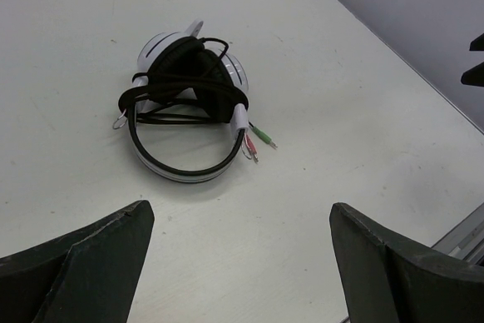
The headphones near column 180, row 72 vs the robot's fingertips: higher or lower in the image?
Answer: higher
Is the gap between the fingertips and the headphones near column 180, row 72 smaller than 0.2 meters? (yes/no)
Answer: no
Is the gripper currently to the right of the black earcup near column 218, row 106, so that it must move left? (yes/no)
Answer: yes
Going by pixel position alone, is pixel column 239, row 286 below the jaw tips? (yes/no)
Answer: yes
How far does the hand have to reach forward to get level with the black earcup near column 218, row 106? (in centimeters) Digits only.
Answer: 26.1
